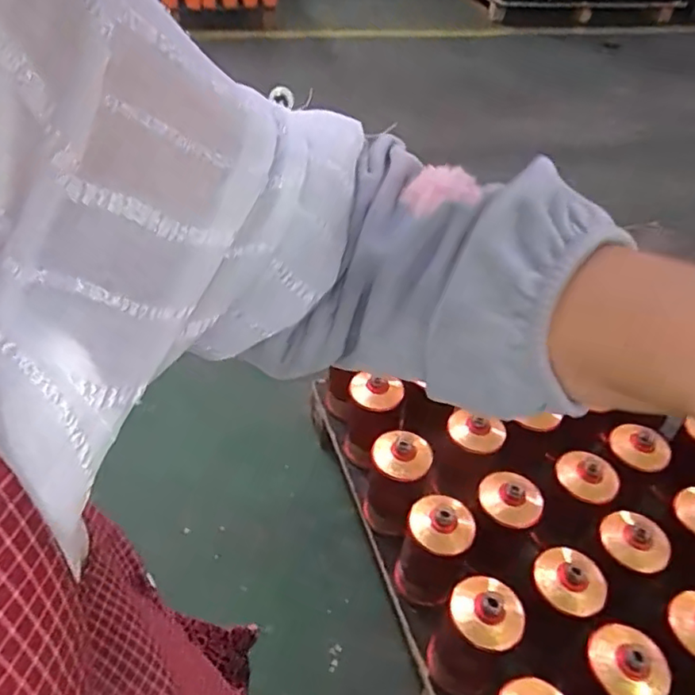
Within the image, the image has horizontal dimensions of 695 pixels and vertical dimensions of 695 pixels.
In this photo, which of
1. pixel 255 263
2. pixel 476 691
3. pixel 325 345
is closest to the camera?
pixel 255 263

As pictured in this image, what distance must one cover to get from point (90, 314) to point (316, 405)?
985 mm

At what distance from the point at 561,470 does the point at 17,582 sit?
82.5cm

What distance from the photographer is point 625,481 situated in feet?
3.289

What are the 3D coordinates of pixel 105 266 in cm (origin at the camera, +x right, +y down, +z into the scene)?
(-7.1, -2.4, 17.0)

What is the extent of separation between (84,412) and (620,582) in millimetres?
901

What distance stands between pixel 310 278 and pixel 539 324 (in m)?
0.092

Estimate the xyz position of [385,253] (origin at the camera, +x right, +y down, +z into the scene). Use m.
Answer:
(0.016, -0.038, 0.236)

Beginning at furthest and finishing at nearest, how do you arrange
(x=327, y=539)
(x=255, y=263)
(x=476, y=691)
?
(x=327, y=539), (x=476, y=691), (x=255, y=263)

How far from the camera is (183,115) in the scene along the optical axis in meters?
0.185

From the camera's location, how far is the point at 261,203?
21.5cm

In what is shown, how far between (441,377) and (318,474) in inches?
35.49

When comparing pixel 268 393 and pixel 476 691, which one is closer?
pixel 476 691

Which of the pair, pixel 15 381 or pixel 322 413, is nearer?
pixel 15 381

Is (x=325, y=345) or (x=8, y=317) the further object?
(x=325, y=345)

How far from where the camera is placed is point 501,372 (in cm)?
22.1

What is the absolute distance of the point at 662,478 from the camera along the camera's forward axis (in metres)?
0.978

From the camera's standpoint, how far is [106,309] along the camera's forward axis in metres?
0.169

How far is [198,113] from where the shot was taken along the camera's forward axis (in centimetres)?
19.0

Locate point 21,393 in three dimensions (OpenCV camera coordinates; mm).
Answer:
(-87, 12, 155)

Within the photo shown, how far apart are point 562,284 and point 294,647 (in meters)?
0.880

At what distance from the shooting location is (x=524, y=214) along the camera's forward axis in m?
0.204

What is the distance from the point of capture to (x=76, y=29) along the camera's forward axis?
14.0 cm
